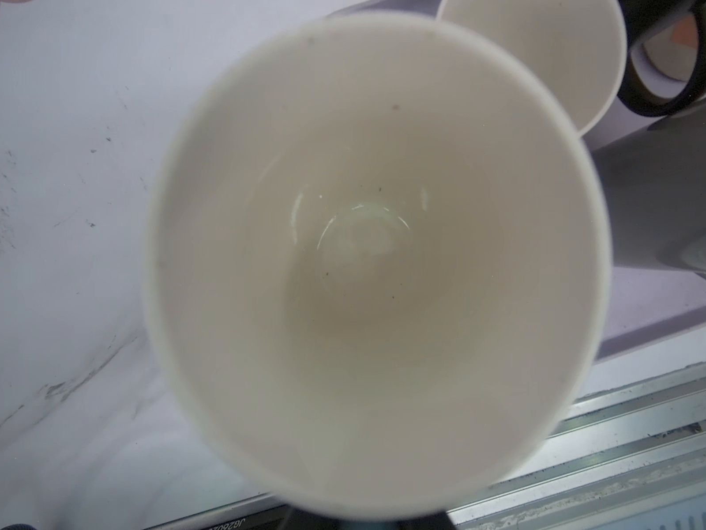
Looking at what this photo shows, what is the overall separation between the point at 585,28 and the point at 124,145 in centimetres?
28.6

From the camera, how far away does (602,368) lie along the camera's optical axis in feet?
0.708

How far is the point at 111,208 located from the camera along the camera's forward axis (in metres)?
0.220

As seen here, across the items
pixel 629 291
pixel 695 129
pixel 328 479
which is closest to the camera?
pixel 328 479

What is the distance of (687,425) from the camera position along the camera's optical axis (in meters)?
0.216

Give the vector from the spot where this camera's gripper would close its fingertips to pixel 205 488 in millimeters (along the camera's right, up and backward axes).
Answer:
(-111, -103, -128)

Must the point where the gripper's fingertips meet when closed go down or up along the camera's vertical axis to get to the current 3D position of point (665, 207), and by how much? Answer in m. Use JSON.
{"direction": "up", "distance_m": 0.073}

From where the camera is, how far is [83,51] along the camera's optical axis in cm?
21.7

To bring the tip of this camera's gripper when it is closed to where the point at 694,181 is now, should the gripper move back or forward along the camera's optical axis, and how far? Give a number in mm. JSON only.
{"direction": "forward", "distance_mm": 17}

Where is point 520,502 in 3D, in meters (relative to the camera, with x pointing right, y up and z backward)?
(0.126, -0.166, -0.220)

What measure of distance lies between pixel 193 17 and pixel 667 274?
1.272 ft

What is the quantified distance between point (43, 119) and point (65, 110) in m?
0.017

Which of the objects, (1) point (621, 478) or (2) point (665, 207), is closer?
(2) point (665, 207)

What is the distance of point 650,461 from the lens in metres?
0.217

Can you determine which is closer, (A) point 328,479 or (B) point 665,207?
(A) point 328,479

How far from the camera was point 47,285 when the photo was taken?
0.222 m

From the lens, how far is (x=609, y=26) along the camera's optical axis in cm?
12.4

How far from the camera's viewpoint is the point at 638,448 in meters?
0.218

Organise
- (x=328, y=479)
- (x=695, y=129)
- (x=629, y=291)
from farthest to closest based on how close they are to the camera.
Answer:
1. (x=629, y=291)
2. (x=695, y=129)
3. (x=328, y=479)

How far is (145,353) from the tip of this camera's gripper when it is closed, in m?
0.198

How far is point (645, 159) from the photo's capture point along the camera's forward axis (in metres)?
0.139

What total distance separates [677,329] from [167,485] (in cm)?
38.5

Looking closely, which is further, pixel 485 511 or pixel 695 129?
pixel 485 511

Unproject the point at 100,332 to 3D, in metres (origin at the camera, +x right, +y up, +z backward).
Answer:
(-0.179, -0.045, -0.222)

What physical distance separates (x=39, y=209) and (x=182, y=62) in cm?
14.0

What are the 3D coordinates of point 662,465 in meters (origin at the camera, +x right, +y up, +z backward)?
(0.234, -0.141, -0.216)

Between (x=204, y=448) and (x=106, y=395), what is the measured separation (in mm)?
78
